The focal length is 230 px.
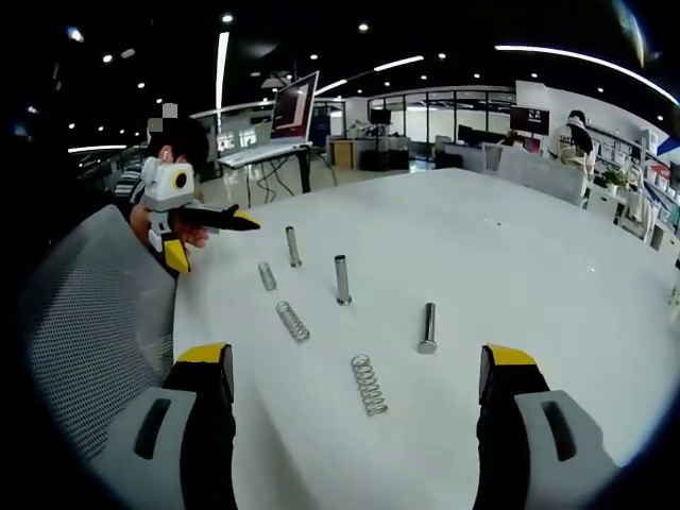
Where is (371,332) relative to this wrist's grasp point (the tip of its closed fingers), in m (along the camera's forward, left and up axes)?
(0.083, -0.018, -0.017)

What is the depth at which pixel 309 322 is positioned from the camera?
0.736ft

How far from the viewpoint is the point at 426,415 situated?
0.414 feet

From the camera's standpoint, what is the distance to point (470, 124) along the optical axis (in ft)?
12.509

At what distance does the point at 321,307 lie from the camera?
24.3cm

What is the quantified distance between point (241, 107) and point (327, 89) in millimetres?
2226

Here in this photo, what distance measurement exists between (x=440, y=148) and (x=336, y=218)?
4224 millimetres

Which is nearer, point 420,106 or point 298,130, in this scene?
point 298,130

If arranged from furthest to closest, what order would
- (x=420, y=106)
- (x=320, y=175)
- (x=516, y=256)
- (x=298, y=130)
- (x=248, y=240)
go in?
(x=420, y=106) → (x=320, y=175) → (x=298, y=130) → (x=248, y=240) → (x=516, y=256)

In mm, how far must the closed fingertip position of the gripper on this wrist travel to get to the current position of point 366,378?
58

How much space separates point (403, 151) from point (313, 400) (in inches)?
202.56

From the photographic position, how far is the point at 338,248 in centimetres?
36.0

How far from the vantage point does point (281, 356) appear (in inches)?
7.31

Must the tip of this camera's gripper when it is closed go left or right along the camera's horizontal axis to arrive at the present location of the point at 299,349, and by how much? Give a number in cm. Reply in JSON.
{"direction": "left", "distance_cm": 5.1}

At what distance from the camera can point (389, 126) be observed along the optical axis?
193.92 inches

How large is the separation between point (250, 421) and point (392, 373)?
0.124 meters

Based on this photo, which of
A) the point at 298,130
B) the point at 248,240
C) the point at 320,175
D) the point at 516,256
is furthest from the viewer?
the point at 320,175

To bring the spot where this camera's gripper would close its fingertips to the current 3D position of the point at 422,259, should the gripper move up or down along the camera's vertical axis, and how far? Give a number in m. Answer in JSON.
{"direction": "up", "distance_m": 0.049}

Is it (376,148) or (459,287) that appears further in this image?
(376,148)

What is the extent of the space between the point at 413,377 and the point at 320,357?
0.083 meters

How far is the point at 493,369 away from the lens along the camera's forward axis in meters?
0.069

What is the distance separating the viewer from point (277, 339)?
204mm

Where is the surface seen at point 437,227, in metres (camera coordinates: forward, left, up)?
(0.408, -0.170, 0.045)

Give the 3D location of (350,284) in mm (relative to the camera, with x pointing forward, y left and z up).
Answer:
(278, -2, -41)

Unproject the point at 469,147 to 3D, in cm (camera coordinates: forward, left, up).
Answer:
(319.0, -207.8, 179.6)

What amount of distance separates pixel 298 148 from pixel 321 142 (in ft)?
16.270

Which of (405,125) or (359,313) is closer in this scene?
(359,313)
